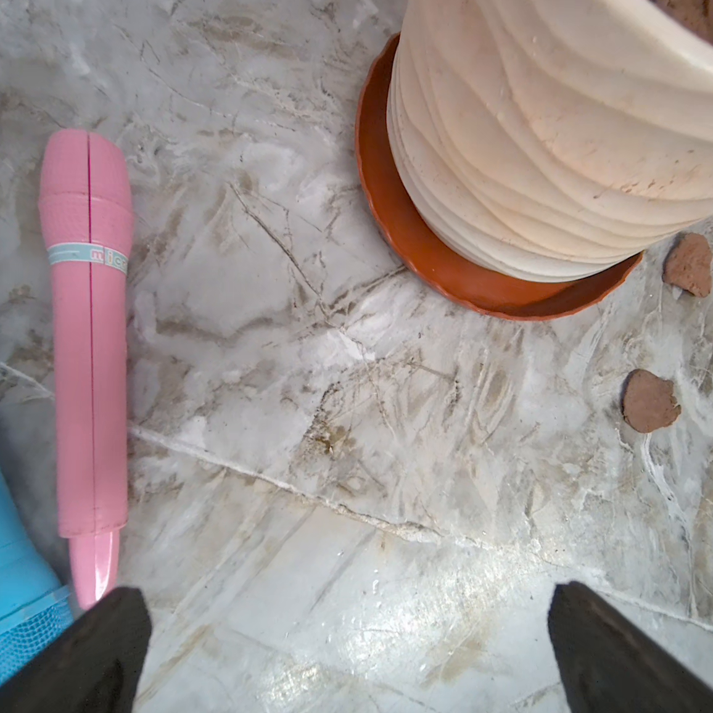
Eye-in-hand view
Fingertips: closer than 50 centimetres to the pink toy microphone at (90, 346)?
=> yes
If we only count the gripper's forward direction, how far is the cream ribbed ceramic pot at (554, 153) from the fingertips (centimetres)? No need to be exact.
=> 12 centimetres
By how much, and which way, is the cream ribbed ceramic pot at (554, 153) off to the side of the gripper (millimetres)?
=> right 80 millimetres
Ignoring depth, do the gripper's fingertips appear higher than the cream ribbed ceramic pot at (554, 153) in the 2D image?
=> no
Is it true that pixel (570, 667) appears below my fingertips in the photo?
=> yes
